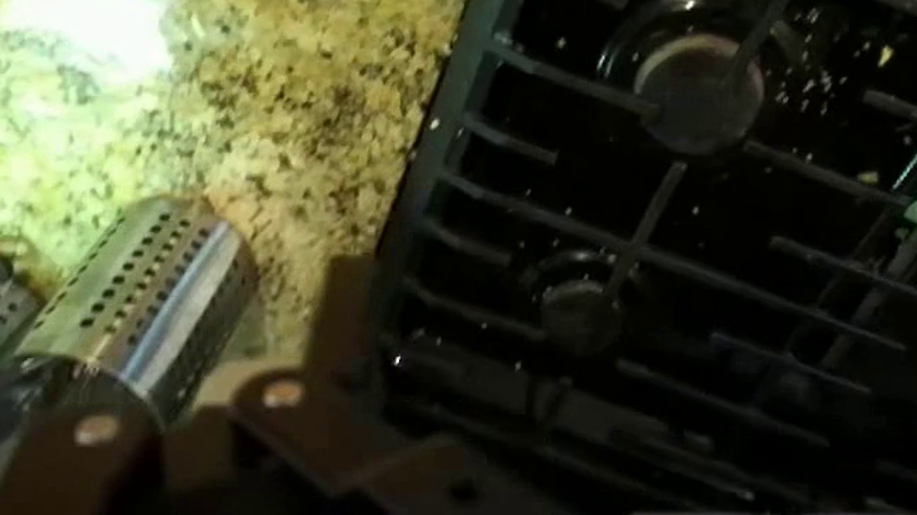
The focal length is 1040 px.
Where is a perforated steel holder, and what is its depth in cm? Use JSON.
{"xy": [140, 317], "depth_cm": 67.8}
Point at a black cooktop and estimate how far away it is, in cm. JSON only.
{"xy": [750, 122], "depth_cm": 67.4}
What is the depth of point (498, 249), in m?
0.742
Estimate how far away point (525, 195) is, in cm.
70.8
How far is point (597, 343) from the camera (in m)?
0.785
